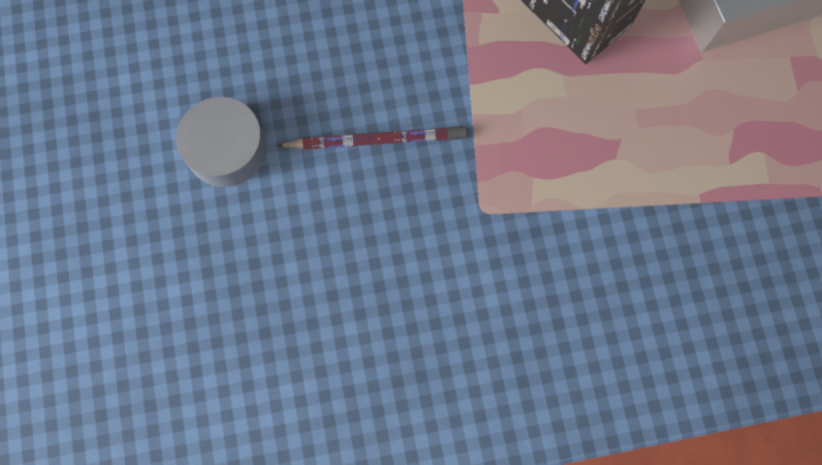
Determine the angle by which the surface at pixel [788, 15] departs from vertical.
around 0°
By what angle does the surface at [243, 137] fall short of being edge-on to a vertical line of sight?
around 90°
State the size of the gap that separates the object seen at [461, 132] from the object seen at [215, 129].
around 8 millimeters
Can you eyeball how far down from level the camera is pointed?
around 76°
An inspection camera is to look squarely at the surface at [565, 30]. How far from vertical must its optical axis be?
around 90°
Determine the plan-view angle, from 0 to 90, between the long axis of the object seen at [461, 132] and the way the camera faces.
around 86°
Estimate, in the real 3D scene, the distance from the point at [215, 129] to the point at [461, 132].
around 180 millimeters
